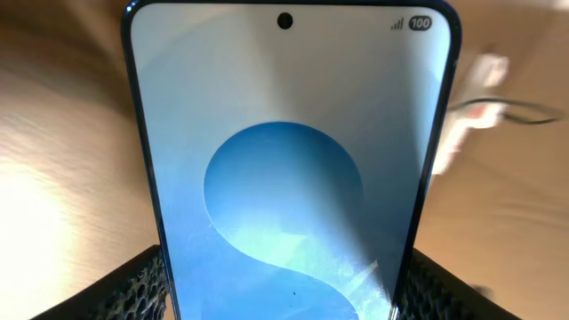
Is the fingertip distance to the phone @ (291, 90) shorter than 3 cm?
No.
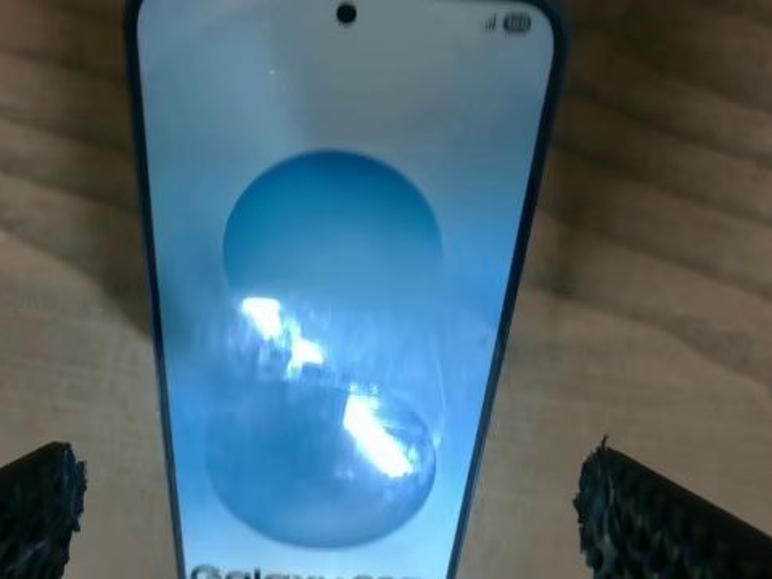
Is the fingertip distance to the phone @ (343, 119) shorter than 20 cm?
Yes.
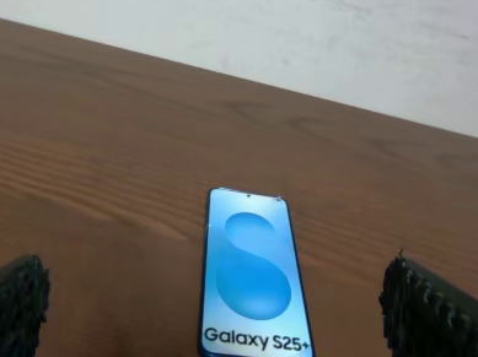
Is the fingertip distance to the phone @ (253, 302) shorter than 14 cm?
No.
